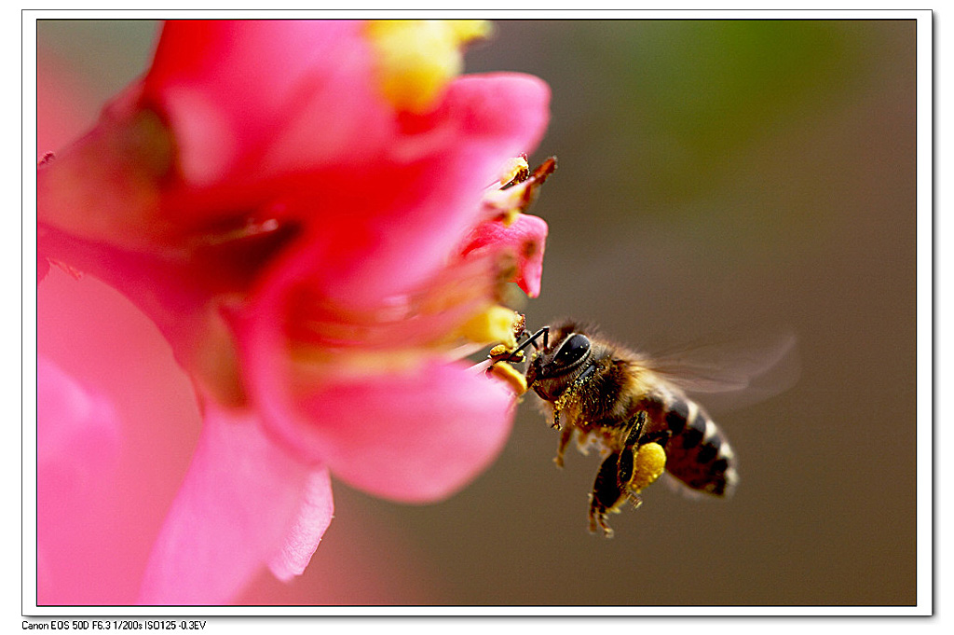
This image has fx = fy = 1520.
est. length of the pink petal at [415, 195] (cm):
1.8
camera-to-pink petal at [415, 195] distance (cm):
8.0
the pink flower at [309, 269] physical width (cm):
3.0
